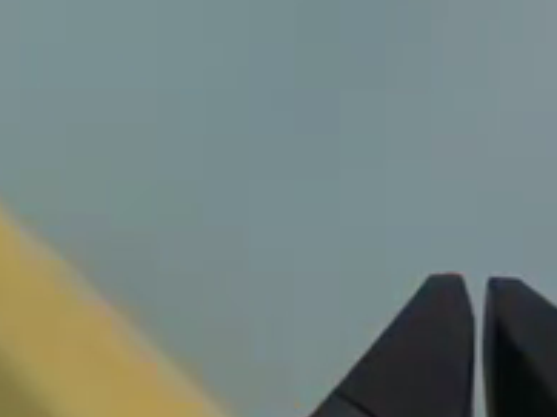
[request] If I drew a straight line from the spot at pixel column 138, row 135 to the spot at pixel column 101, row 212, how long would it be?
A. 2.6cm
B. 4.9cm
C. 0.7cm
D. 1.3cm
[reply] A. 2.6cm
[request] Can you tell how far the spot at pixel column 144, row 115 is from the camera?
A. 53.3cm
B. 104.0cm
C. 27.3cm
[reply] C. 27.3cm
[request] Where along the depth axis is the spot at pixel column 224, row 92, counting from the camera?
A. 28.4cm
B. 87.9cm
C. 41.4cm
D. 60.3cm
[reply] A. 28.4cm
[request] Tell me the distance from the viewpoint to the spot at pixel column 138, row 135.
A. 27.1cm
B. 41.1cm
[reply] A. 27.1cm
